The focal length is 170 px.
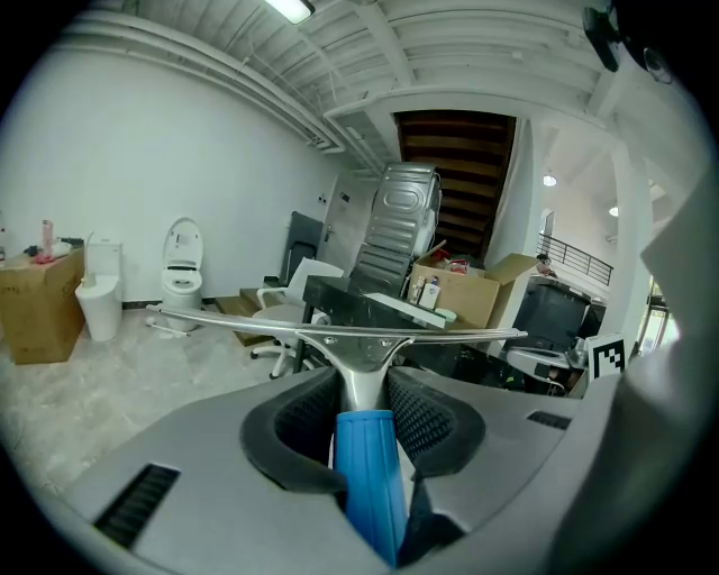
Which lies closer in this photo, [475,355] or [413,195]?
[475,355]

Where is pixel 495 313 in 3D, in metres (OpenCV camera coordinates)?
(1.095, 0.230, 1.146)

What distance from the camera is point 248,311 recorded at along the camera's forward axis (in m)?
1.797

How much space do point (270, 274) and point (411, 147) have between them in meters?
2.726

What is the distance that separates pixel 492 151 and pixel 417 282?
1877mm

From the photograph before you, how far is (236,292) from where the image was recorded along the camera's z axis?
207.8cm

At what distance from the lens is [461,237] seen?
103.02 inches

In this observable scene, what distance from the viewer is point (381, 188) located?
1.504 m

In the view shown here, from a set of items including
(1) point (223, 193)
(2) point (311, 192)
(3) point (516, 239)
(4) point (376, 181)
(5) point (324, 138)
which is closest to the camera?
(3) point (516, 239)

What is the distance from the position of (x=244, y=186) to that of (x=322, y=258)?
6.335 feet

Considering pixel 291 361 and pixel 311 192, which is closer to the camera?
pixel 291 361

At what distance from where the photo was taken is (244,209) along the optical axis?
180.2 cm

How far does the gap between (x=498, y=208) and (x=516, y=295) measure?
1723 millimetres

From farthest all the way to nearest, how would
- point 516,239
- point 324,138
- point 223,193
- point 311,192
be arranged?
1. point 311,192
2. point 324,138
3. point 223,193
4. point 516,239

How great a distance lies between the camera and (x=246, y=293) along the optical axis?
6.715 feet

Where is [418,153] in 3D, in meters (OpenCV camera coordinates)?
(0.791, -1.798, 1.891)

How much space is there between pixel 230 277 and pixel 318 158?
7.652ft

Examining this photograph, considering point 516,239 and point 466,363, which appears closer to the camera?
point 466,363

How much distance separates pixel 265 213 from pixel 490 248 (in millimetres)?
3452

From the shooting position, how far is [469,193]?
1.913 m

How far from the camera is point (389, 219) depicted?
4.870ft

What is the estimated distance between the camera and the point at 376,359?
0.329ft

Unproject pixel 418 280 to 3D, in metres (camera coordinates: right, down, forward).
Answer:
(0.382, -0.035, 1.076)
